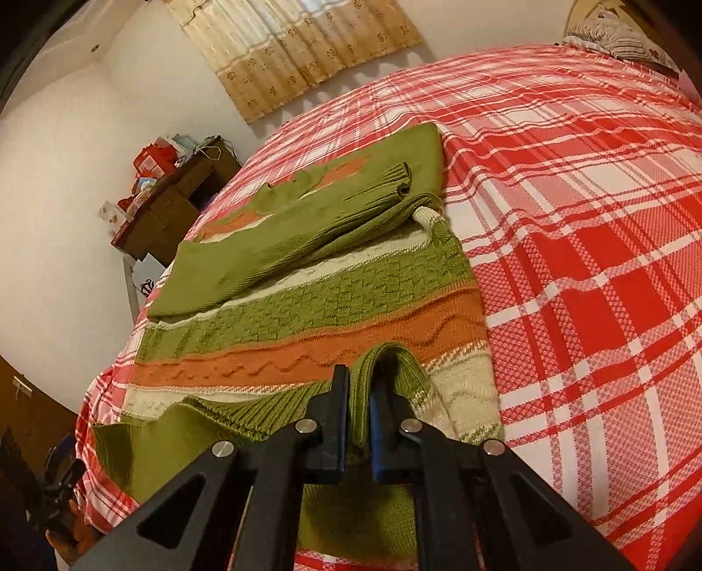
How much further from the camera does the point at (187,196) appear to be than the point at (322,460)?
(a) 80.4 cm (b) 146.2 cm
b
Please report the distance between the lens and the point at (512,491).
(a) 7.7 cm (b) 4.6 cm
b
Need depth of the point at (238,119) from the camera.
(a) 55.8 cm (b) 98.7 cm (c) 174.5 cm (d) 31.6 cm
c
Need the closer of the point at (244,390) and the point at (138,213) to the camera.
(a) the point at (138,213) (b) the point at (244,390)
b
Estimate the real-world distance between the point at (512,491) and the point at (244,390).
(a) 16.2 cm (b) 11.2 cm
a
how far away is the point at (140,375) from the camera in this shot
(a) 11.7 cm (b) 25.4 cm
b
